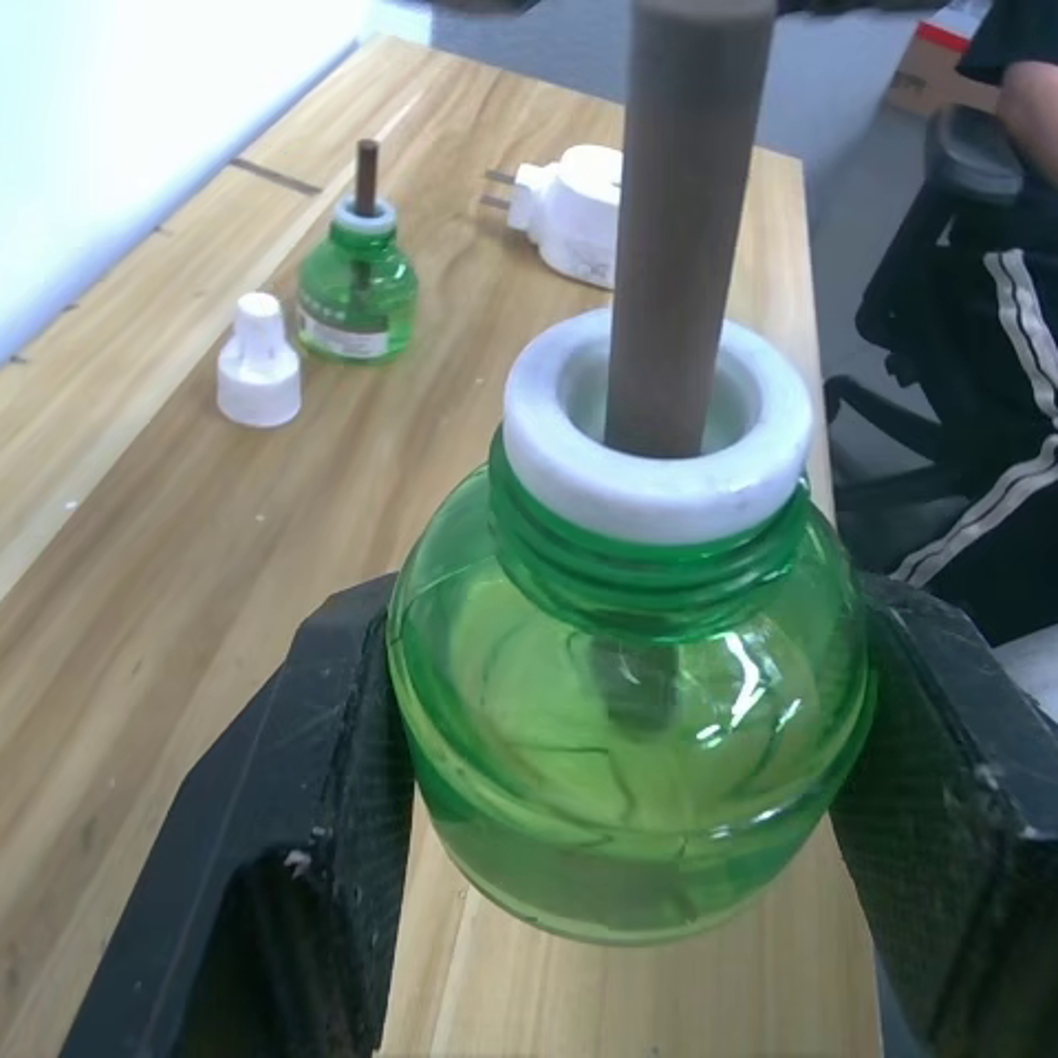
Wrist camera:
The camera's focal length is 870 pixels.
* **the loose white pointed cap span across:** 23 millimetres.
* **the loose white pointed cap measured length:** 40 millimetres.
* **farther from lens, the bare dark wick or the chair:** The chair.
